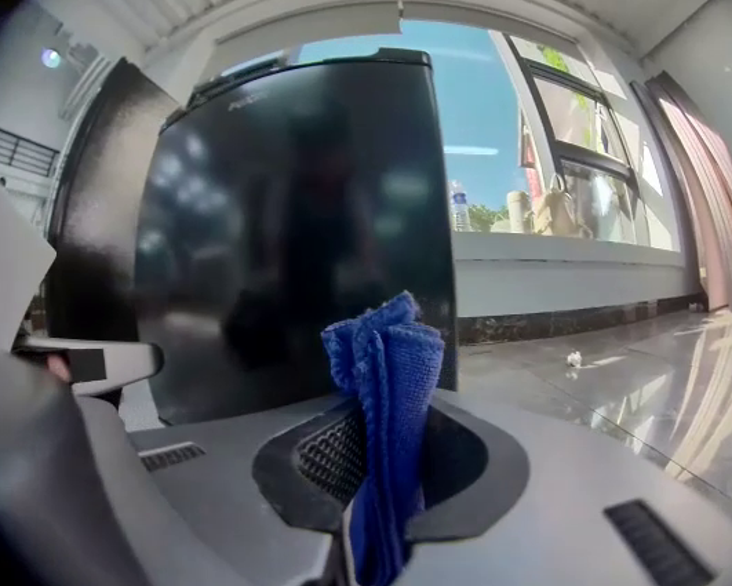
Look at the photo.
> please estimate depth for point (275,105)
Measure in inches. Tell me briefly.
Looking through the camera, point (275,105) is about 6.6 in away.
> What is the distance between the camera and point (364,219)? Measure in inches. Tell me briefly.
Measured from the camera, point (364,219) is 6.6 in away.
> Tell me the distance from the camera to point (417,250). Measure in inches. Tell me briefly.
The image puts point (417,250) at a depth of 6.4 in.
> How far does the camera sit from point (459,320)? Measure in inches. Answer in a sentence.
From where the picture was taken, point (459,320) is about 25.9 in away.
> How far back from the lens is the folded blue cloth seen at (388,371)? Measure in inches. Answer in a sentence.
The folded blue cloth seen at (388,371) has a depth from the camera of 3.2 in.
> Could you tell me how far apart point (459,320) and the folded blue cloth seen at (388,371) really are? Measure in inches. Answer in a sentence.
Point (459,320) and the folded blue cloth seen at (388,371) sit about 25.9 in from each other.
